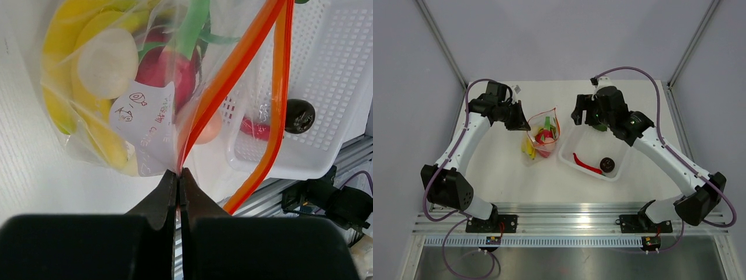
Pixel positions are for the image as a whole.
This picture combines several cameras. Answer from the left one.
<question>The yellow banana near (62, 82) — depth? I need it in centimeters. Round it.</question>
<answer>Close to 25 centimeters.</answer>
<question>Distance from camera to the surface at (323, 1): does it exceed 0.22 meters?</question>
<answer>yep</answer>
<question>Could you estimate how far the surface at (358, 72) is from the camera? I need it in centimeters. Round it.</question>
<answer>Somewhere near 41 centimeters.</answer>
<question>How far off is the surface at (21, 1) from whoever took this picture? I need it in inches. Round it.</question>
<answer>9 inches.</answer>
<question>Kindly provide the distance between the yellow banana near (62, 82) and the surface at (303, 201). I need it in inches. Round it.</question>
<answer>Looks like 23 inches.</answer>
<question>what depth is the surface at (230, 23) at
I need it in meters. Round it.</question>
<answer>Around 0.34 meters.</answer>
